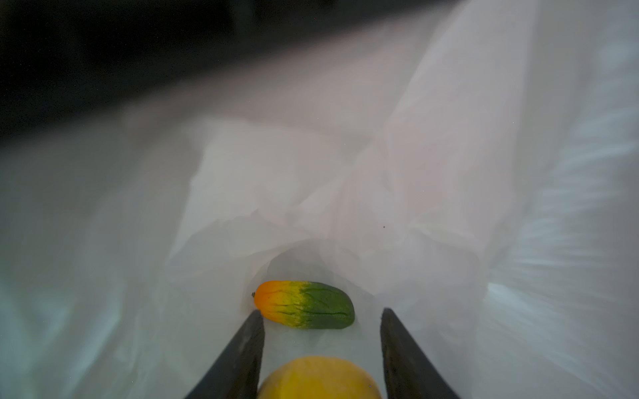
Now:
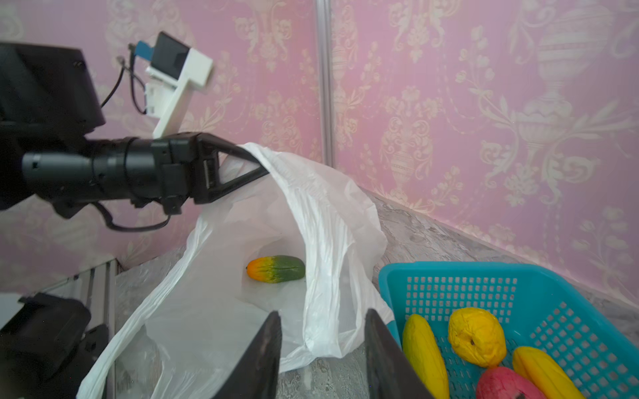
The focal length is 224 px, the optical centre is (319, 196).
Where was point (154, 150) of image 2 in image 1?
moved
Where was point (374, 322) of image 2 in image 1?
on the gripper
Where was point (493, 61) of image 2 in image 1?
out of view
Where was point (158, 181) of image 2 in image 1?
moved
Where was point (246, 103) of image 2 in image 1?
out of view
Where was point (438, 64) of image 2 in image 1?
out of view
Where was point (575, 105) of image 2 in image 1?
out of view
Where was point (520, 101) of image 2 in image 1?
out of view
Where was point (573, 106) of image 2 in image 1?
out of view
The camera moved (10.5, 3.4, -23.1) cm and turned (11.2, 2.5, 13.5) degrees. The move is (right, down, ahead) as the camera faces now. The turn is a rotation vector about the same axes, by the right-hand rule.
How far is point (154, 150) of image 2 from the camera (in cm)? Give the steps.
Match in image 1: it moved, so can't triangulate
Depth by eye ~ 19.2 cm
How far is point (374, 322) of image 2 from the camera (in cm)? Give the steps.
Match in image 1: it moves with the camera, so can't triangulate
Depth by eye ~ 8.4 cm
